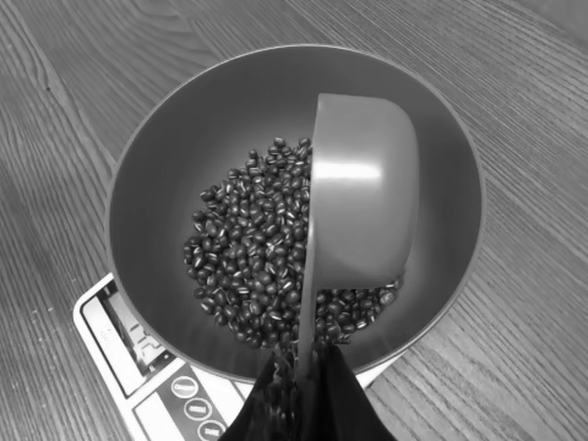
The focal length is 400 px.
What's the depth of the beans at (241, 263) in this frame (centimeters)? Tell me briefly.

Estimated at 21 cm.

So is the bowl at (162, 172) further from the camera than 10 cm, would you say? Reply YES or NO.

YES

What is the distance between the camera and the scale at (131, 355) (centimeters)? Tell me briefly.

Somewhere near 24 cm.

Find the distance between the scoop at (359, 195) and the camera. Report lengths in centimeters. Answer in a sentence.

It's 10 cm away.

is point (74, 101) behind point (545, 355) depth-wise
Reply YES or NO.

YES

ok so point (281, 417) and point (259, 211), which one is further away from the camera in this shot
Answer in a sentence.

It's point (259, 211).

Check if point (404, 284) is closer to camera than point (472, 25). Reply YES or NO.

YES

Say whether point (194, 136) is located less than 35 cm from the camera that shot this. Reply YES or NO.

YES

